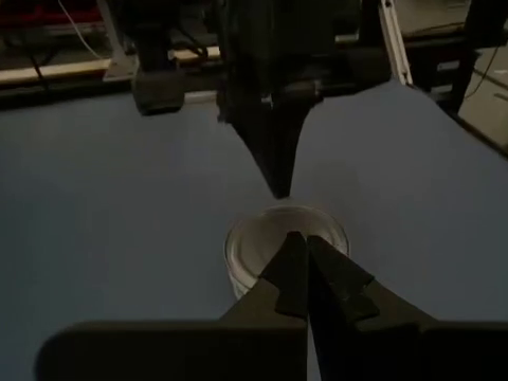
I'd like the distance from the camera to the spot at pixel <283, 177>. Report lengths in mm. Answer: 270 mm
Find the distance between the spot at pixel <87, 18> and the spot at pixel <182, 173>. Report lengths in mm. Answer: 3478 mm
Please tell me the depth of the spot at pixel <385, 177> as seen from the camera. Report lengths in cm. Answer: 33.6 cm
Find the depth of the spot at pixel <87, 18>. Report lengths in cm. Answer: 316.7 cm
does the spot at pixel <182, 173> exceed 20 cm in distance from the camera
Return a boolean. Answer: true
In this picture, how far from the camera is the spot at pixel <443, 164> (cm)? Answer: 34.3 cm
